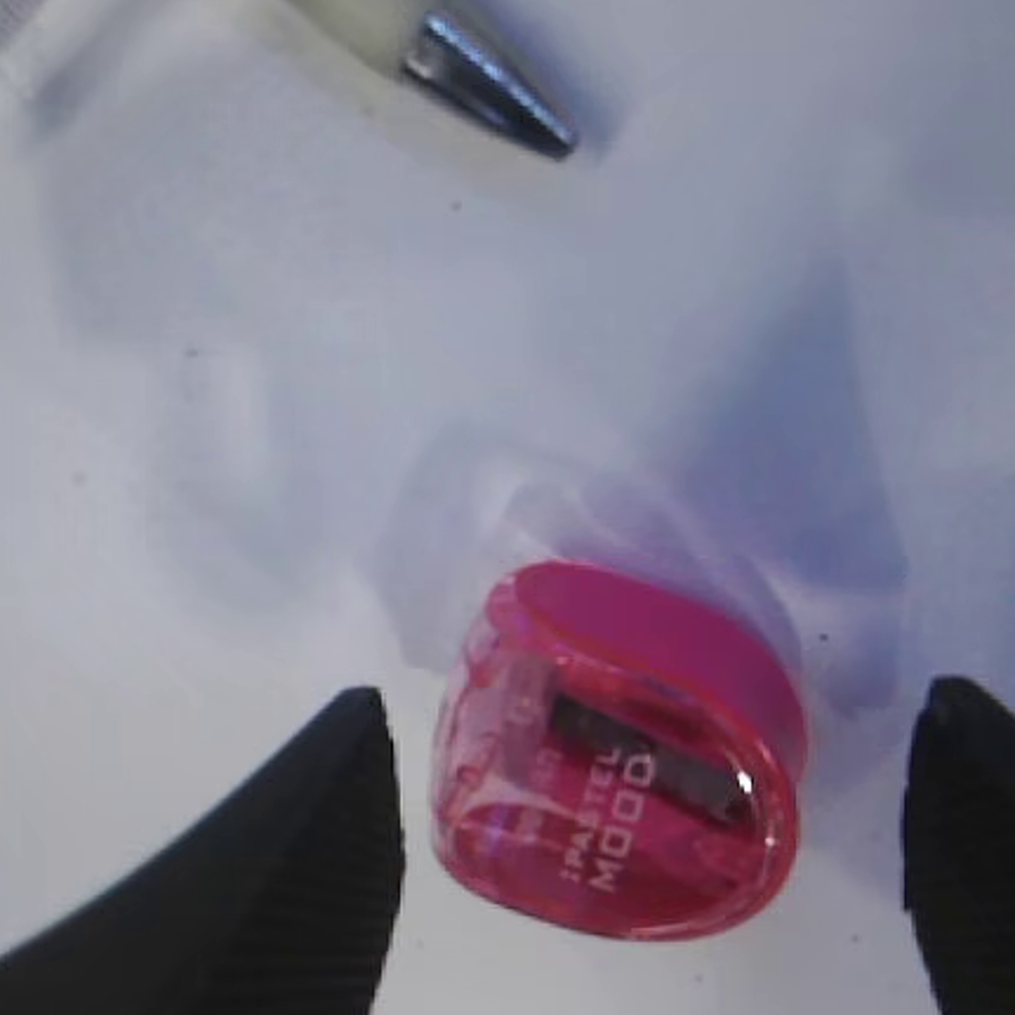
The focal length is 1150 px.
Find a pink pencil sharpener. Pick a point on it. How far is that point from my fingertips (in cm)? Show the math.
Where the fingertips would meet: pixel (643, 715), depth ≈ 12.1 cm
Pink pencil sharpener: pixel (615, 785), depth ≈ 12.0 cm
Ahead = object depth - fingertip depth = 12.0 - 12.1 = -0.1 cm
Right of the fingertips ≈ -0.3 cm
Down from the fingertips ≈ 0.7 cm
Total distance = √(ahead² + right² + down²) = √((-0.1)² + (-0.3)² + 0.7²) = 0.8 cm
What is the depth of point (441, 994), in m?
0.161
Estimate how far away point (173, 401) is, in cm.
13.4
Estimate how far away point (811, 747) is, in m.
0.135
